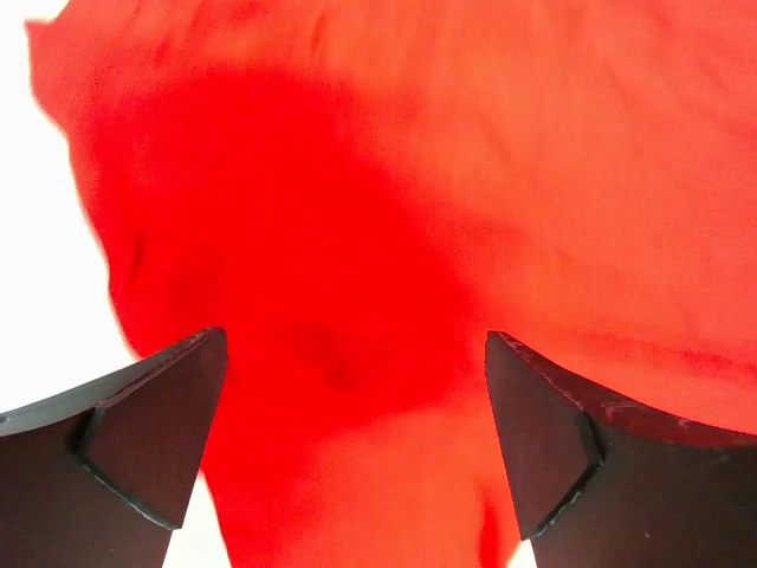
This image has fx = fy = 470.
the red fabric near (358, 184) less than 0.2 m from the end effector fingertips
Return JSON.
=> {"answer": true}
